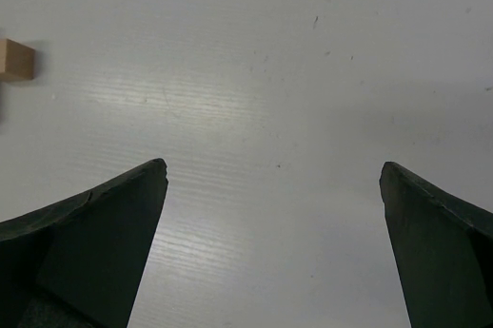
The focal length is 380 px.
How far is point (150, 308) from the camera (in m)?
0.299
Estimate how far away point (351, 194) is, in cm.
28.9
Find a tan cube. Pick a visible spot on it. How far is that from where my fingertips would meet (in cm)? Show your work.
Where the fingertips would meet: at (272, 168), depth ≈ 14.9 cm
Tan cube: at (6, 60), depth ≈ 30.9 cm
Forward = object depth - fingertip depth = 30.9 - 14.9 = 16.0 cm
Right of the fingertips ≈ -22.9 cm
Down from the fingertips ≈ -7.1 cm
Total distance = sqrt(forward^2 + right^2 + down^2) = sqrt(16.0^2 + (-22.9)^2 + (-7.1)^2) = 28.8 cm
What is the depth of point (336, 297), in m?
0.282
